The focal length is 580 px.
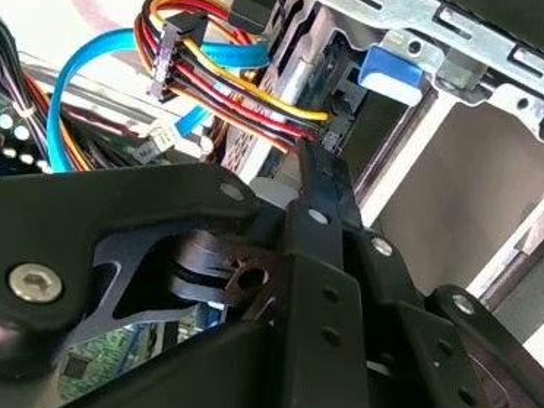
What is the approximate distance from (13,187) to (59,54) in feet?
0.811

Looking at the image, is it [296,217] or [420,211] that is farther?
[420,211]

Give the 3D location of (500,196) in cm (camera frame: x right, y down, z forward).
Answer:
(8.6, -0.3, 21.8)

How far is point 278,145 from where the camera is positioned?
163 millimetres

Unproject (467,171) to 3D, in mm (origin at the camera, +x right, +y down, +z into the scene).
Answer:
(84, -14, 248)

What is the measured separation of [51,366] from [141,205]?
0.032 m

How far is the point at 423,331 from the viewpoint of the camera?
0.311ft

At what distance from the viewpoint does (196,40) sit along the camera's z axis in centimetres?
15.8

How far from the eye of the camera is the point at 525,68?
0.143 meters

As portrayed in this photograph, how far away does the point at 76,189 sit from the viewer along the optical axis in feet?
0.300

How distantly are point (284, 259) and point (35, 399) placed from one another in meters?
0.048

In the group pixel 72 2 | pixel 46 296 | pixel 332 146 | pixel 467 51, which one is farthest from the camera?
pixel 72 2

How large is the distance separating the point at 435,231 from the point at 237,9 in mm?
159

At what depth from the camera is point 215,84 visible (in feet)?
0.513

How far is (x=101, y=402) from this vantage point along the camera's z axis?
0.067m

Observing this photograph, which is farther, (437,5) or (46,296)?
(437,5)

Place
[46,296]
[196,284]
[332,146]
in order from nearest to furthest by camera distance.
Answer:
[46,296] < [196,284] < [332,146]

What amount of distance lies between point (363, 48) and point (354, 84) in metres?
0.012

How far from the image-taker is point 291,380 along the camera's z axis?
0.235 ft

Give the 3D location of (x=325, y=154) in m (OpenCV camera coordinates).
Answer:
(0.014, -0.013, 0.156)

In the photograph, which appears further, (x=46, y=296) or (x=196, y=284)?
(x=196, y=284)

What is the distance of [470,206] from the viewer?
0.236 meters

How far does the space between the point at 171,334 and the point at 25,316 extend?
0.886 feet
